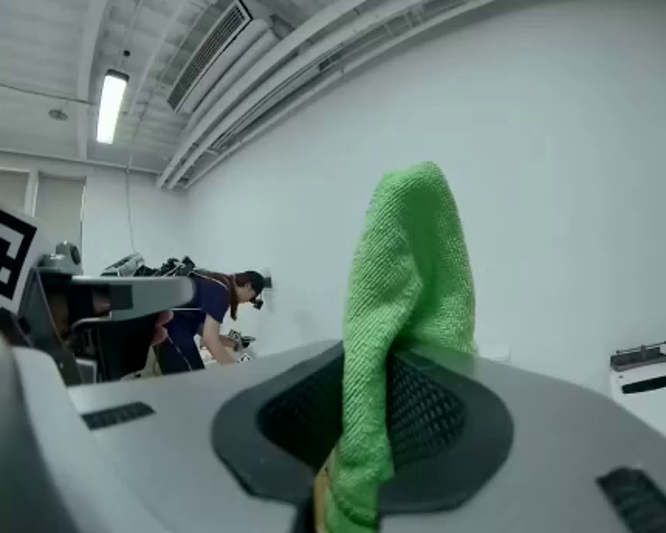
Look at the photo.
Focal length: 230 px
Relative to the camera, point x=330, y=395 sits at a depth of 0.10 m.
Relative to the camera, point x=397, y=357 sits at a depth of 0.09 m.
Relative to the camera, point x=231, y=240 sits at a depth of 2.52 m.
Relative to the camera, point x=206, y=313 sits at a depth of 1.27 m.
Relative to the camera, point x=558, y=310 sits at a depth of 0.76 m.
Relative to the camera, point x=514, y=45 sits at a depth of 0.67 m.
